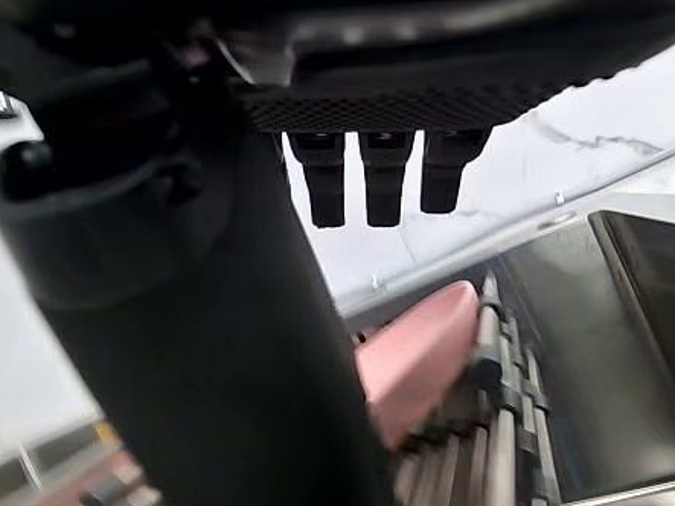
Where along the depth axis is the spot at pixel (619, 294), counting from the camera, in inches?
Around 11.1 inches.
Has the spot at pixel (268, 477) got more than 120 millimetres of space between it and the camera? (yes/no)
No.
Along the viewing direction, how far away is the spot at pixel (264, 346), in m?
0.063 metres.
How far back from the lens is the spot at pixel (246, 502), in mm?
Approximately 70 millimetres.
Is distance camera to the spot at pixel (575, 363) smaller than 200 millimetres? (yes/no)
No.
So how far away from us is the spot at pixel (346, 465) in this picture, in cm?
Its depth is about 7.4 centimetres.
